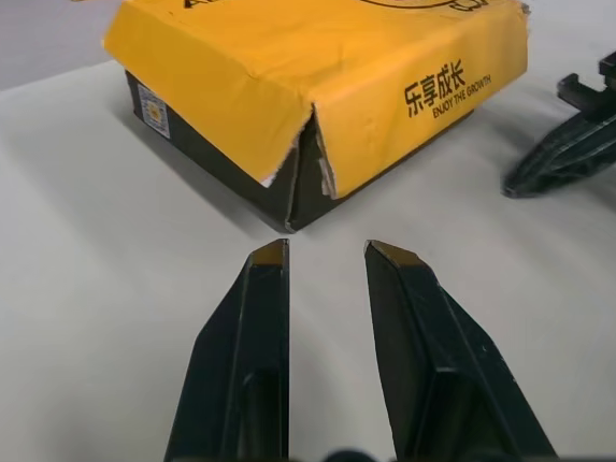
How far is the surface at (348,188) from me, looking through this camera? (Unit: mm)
181 millimetres.
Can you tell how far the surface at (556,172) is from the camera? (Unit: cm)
22.7 centimetres.
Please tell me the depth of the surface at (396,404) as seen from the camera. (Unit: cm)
7.4 centimetres.
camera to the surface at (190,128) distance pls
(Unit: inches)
8.6 inches.
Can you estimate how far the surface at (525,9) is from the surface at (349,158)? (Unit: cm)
16.9 centimetres.
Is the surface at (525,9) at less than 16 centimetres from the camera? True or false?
False.
